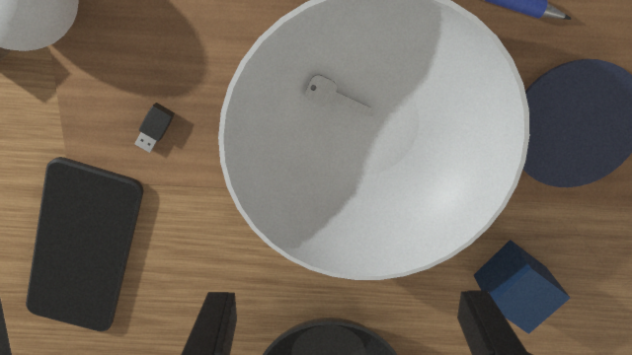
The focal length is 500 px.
The real-world distance between the coaster located at (x=579, y=122) and the phone located at (x=82, y=244) is approximately 0.375 m.
Going straight from the bowl located at (x=387, y=161) to the point at (x=36, y=80) covers 0.251 m.
Along the camera's viewing axis, the point at (x=183, y=340) is 0.432 m out.
The distance between the lens and the cube located at (x=520, y=287) is 0.363 m.
The segment joining the cube located at (x=520, y=287) and the point at (x=140, y=182) has a length of 0.288 m.
The depth of the bowl located at (x=387, y=161) is 0.364 m.
